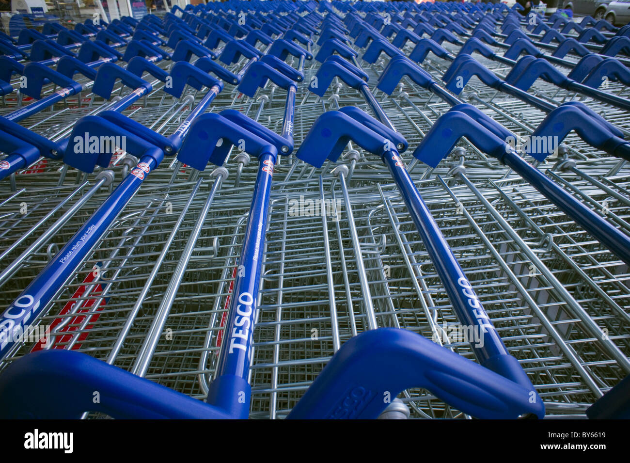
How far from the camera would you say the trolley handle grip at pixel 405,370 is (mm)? 326 mm
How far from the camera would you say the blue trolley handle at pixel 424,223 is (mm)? 524 mm
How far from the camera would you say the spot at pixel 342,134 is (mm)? 679 mm
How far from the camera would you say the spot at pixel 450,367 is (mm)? 326 mm
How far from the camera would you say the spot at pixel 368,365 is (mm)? 325 mm
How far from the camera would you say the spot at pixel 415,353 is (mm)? 322 mm
